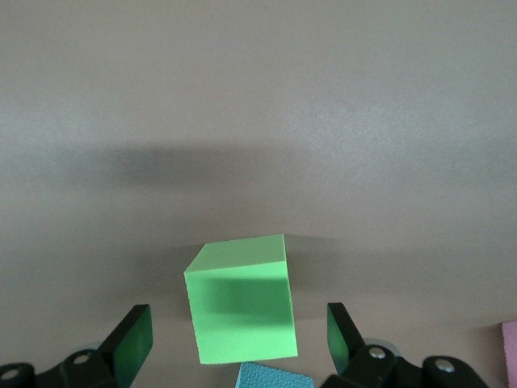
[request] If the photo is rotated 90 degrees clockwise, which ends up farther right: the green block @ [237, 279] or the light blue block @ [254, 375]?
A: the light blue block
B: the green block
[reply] B
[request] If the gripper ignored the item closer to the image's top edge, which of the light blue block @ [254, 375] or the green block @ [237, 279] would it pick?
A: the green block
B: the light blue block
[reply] B
